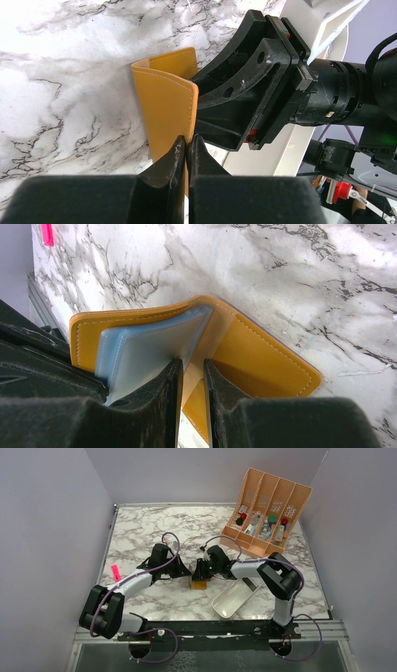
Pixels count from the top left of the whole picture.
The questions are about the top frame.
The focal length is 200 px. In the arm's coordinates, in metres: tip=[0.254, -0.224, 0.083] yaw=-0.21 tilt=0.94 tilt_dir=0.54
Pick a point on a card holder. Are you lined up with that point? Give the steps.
Card holder: pixel (166, 112)
Going straight down, the gripper lands at: (164, 129)
Offset right in the image ≈ -0.007 m
Offset up in the image ≈ 0.019 m
Image right, in the arm's axes = (cos(yaw), sin(yaw)) = (cos(-0.21), sin(-0.21)) = (0.978, -0.208)
Image up, in the arm's axes = (-sin(yaw), cos(yaw)) = (0.208, 0.978)
Move = offset right × image right + offset up × image up = -0.007 × (0.978, -0.208) + 0.019 × (0.208, 0.978) = (-0.003, 0.020) m
Target = tip + move = (0.254, -0.224) + (-0.003, 0.020) = (0.251, -0.204) m
Distance to move = √((-0.003)² + 0.020²) = 0.02022 m
Lined up (within 0.02 m)? 0.02022 ≥ 0.02, so no
